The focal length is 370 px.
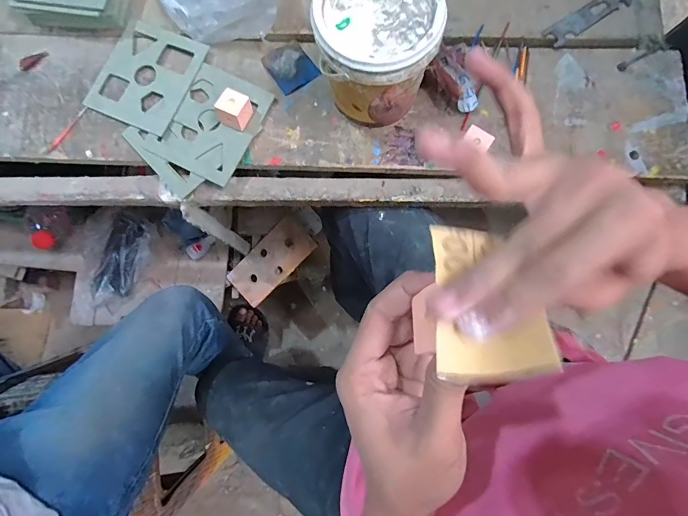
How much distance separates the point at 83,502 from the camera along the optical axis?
45.6 cm

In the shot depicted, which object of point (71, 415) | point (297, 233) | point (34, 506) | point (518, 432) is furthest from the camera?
point (297, 233)

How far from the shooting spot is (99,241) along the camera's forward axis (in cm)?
78.0

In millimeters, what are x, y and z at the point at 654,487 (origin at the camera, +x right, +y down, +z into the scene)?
(155, 114, 185)

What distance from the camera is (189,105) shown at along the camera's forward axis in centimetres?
47.9

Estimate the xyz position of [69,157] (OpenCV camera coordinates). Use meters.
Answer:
(-0.359, -0.131, 0.485)

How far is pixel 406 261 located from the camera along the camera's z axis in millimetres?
495

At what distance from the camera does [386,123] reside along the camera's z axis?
457 millimetres

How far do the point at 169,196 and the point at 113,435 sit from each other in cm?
31.7

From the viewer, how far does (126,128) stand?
18.90 inches

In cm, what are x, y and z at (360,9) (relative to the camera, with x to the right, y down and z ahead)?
(1.6, -24.2, 36.2)

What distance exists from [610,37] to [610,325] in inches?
34.24

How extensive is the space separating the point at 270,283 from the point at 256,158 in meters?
0.349

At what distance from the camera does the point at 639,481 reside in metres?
0.193

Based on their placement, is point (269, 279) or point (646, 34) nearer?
point (646, 34)

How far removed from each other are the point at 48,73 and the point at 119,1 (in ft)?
0.446

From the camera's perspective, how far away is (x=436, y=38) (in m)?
0.352

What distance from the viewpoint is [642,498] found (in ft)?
0.606

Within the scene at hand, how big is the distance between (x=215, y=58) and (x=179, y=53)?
46 mm

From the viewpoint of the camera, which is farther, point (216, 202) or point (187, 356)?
point (187, 356)

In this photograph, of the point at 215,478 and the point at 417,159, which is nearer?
the point at 417,159

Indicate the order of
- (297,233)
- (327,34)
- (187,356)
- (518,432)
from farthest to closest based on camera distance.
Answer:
1. (297,233)
2. (187,356)
3. (327,34)
4. (518,432)

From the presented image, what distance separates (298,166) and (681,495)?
1.417 ft
